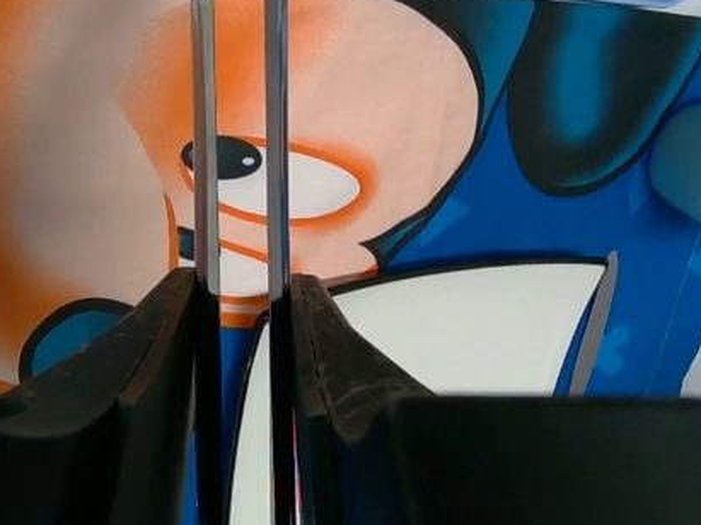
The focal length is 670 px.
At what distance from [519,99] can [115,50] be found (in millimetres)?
200

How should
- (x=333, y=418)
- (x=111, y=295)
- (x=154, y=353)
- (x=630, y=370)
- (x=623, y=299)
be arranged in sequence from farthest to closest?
(x=630, y=370)
(x=623, y=299)
(x=111, y=295)
(x=154, y=353)
(x=333, y=418)

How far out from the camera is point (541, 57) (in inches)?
12.99

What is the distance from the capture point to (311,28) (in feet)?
0.84

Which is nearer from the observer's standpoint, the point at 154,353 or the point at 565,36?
the point at 154,353

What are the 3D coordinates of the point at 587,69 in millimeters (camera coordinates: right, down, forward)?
(121, -100, 352)

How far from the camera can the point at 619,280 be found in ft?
1.45

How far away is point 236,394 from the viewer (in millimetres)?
299

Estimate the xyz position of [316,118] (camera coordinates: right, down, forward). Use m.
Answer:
(-0.014, -0.060, 0.275)

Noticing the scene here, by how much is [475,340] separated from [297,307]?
0.26 m

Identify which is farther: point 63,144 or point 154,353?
point 63,144

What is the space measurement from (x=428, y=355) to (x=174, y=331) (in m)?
0.26

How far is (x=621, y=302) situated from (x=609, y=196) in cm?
8.2

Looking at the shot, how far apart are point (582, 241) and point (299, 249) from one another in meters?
0.19

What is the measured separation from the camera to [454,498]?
0.108ft

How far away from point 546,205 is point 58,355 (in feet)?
0.86

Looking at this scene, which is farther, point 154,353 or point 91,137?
point 91,137

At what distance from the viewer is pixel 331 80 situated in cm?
27.1

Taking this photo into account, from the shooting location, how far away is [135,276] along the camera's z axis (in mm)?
257

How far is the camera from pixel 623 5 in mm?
346

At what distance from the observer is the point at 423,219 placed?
330 millimetres

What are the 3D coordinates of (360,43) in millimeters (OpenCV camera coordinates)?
(4, -90, 271)

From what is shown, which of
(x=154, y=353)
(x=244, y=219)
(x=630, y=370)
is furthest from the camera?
(x=630, y=370)
